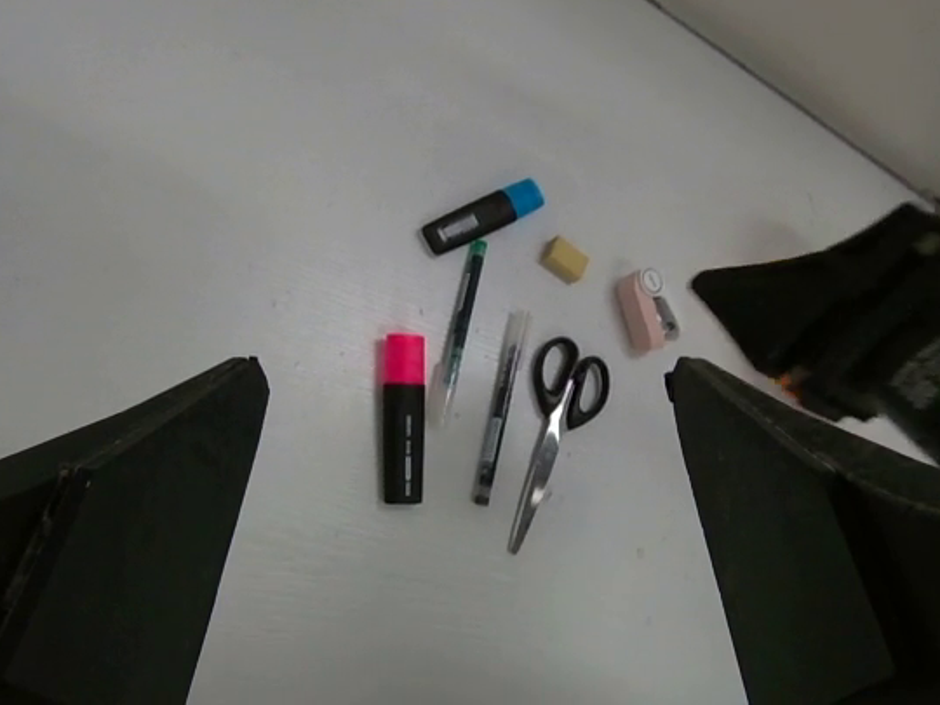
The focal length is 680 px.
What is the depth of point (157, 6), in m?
0.425
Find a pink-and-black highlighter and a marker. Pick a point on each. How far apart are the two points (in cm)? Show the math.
Pink-and-black highlighter: at (406, 349), depth ≈ 42.7 cm
Marker: at (444, 383), depth ≈ 45.1 cm
Difference across the image ≈ 3.3 cm
Depth difference = 45.1 - 42.7 = 2.4 cm
Distance = sqrt(difference across the image^2 + depth difference^2) = sqrt(3.3^2 + 2.4^2) = 4.1 cm
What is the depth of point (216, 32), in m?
0.441
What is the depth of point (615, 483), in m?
0.502
